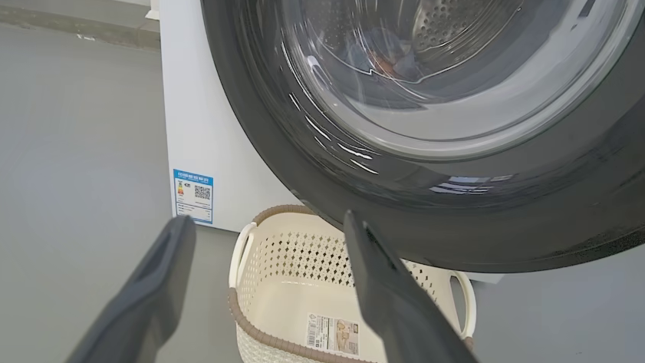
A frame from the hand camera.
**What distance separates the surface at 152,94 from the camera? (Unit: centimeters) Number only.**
96.6

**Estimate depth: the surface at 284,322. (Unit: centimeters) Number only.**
55.5

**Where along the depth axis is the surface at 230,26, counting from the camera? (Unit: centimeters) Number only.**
39.4

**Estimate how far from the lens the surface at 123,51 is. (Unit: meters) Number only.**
1.125

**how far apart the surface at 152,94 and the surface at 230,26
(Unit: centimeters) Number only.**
68.2

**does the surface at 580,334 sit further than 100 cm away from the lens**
no

